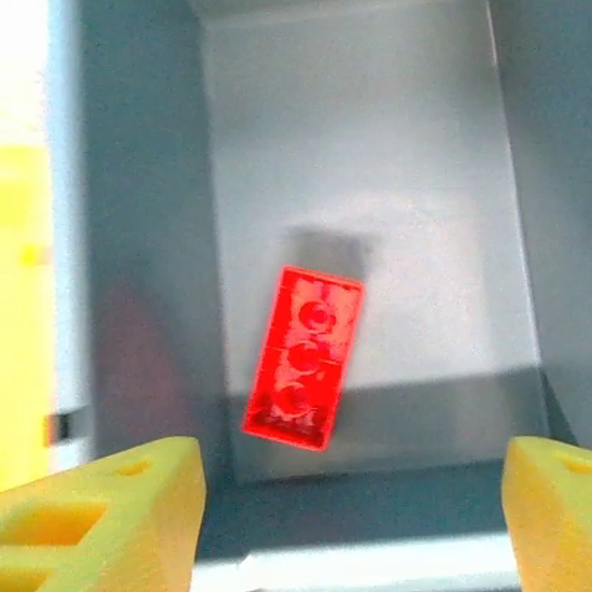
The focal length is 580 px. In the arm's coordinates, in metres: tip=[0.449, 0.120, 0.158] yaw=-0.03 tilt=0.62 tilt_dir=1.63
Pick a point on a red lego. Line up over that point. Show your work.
Red lego: at (304, 352)
Going straight down, the gripper lands at: (374, 393)
Error right in the image ≈ -0.026 m
Error up in the image ≈ 0.017 m
Image right, in the arm's axes = (cos(yaw), sin(yaw)) = (cos(-0.03), sin(-0.03)) = (1.000, -0.030)
Image up, in the arm's axes = (-sin(yaw), cos(yaw)) = (0.030, 1.000)
Move = error right * image right + error up * image up = -0.026 * (1.000, -0.030) + 0.017 * (0.030, 1.000) = (-0.025, 0.018) m
Target = tip + move = (0.449, 0.120) + (-0.025, 0.018) = (0.424, 0.138) m
Length of the move = sqrt((-0.025)^2 + 0.018^2) = 0.031 m
Lined up before the move (within 0.02 m)? 0.031 >= 0.02, so no
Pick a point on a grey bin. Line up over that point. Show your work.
Grey bin: at (136, 230)
Going straight down, the gripper lands at: (374, 393)
Error right in the image ≈ -0.066 m
Error up in the image ≈ 0.053 m
Image right, in the arm's axes = (cos(yaw), sin(yaw)) = (cos(-0.03), sin(-0.03)) = (1.000, -0.030)
Image up, in the arm's axes = (-sin(yaw), cos(yaw)) = (0.030, 1.000)
Move = error right * image right + error up * image up = -0.066 * (1.000, -0.030) + 0.053 * (0.030, 1.000) = (-0.064, 0.055) m
Target = tip + move = (0.449, 0.120) + (-0.064, 0.055) = (0.385, 0.175) m
Length of the move = sqrt((-0.064)^2 + 0.055^2) = 0.084 m
Lined up before the move (within 0.02 m)? 0.084 >= 0.02, so no
